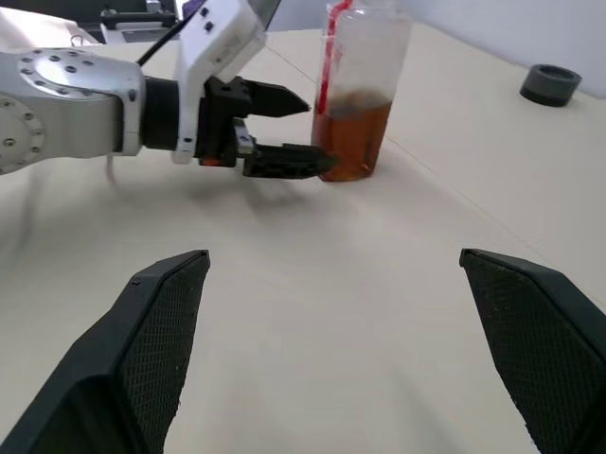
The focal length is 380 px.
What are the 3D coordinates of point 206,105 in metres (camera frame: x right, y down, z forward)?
(-0.059, -0.079, 0.243)

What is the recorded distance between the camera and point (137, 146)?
251 millimetres

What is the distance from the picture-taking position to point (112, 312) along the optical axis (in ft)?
0.218

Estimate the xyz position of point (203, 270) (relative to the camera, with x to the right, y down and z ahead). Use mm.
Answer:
(-25, 12, 100)

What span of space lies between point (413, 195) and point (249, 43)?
187 mm

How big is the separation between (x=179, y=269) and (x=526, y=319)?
0.245ft

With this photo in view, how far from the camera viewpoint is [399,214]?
0.304m

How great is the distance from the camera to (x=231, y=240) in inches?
10.54

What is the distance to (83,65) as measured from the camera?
0.747ft

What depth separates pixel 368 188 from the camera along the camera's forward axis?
0.326 metres

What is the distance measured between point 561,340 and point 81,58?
0.907 feet

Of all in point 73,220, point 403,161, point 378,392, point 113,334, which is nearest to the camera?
point 113,334

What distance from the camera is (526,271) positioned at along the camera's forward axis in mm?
76

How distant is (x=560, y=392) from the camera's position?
6.5cm

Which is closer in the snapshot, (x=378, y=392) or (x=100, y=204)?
(x=378, y=392)

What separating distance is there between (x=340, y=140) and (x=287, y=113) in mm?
59

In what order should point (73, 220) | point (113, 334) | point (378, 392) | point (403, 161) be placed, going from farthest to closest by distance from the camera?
point (403, 161) → point (73, 220) → point (378, 392) → point (113, 334)

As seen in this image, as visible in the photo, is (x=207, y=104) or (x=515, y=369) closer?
(x=515, y=369)

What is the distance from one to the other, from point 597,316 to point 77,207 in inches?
12.16

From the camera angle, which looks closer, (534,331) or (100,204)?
(534,331)

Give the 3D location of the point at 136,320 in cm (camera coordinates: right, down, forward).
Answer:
(-2.8, 1.6, 6.4)

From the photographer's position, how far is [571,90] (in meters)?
0.489

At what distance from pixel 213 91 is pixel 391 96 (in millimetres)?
139
